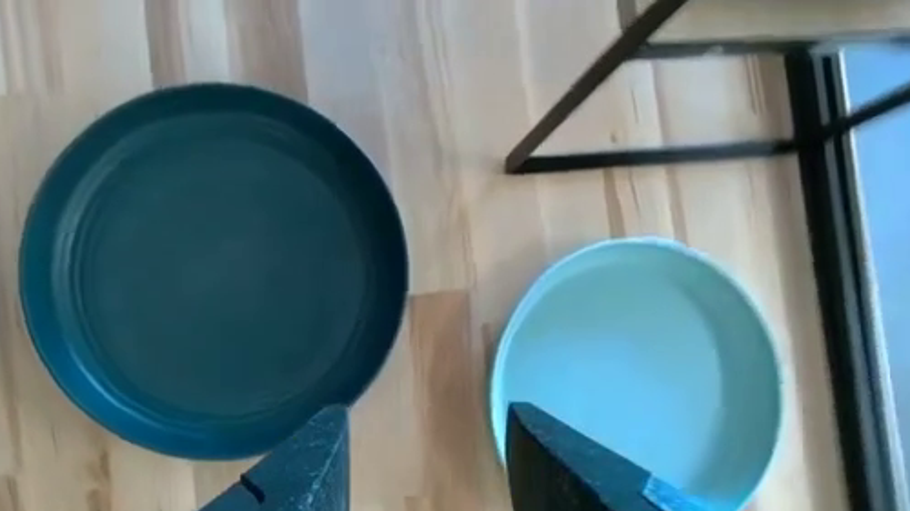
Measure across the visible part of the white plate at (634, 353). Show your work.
Actual size ≈ 17.7 cm
Edges: (505, 331), (780, 396)
Size in pixels = √((780 - 505)² + (396 - 331)²) = 283 px
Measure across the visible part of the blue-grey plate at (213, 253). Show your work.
Actual size ≈ 19.8 cm
Edges: (44, 363), (378, 173)
Size in pixels = √((378 - 44)² + (363 - 173)²) = 384 px
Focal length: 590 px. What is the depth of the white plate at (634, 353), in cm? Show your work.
Distance = focal length · actual size / size in pixels = 590 · 17.7 / 283 = 36.9 cm
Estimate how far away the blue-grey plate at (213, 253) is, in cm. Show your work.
Distance = focal length · actual size / size in pixels = 590 · 19.8 / 384 = 30.4 cm
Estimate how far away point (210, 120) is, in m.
0.319
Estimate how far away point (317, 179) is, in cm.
33.4
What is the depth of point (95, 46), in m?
0.333
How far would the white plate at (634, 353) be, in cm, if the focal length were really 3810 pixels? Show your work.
Distance = focal length · actual size / size in pixels = 3810 · 17.7 / 283 = 238.3 cm
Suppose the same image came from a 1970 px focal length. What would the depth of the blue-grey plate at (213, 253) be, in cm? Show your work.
Distance = focal length · actual size / size in pixels = 1970 · 19.8 / 384 = 101.6 cm
